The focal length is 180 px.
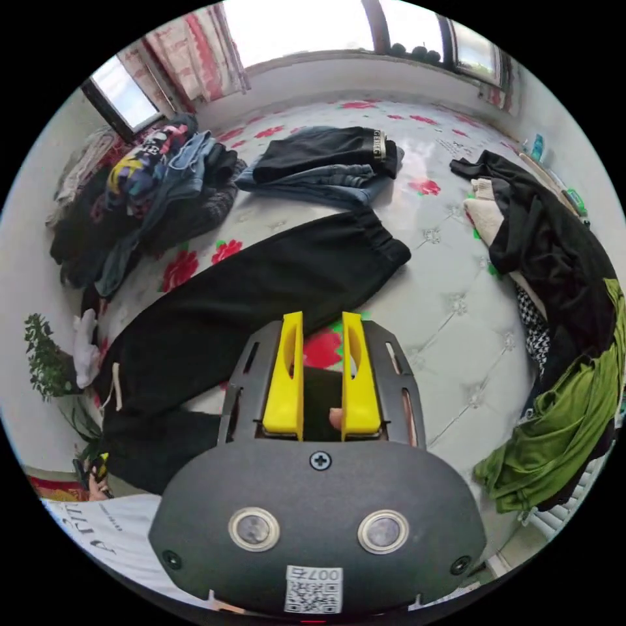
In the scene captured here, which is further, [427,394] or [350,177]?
[350,177]

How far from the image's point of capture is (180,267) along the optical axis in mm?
383

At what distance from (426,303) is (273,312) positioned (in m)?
0.23

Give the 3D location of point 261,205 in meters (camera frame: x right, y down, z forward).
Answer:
(-0.124, -0.267, 0.374)

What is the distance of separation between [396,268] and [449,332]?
4.83 inches

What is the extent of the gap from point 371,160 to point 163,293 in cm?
56.2

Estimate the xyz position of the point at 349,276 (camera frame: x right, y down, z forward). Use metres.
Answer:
(0.053, -0.064, 0.266)

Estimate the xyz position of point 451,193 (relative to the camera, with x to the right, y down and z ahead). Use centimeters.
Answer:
(31.8, -28.9, 29.0)

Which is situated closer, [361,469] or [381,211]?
[361,469]

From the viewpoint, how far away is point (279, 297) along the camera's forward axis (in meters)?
0.28

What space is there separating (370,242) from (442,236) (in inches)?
5.79

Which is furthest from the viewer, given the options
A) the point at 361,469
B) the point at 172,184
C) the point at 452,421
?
the point at 172,184

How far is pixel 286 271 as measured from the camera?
0.28 metres

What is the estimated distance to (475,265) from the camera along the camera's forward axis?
0.24 meters

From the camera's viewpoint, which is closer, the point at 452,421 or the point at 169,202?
the point at 452,421

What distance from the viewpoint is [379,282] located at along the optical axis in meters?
0.26

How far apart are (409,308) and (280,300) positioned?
192 millimetres

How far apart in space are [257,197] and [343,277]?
0.33 metres

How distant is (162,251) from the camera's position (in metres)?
0.42

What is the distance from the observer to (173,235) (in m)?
0.38

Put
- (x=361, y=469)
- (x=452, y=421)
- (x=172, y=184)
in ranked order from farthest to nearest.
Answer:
(x=172, y=184) → (x=452, y=421) → (x=361, y=469)

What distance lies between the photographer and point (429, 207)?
0.945 feet

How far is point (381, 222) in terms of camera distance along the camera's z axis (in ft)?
0.97
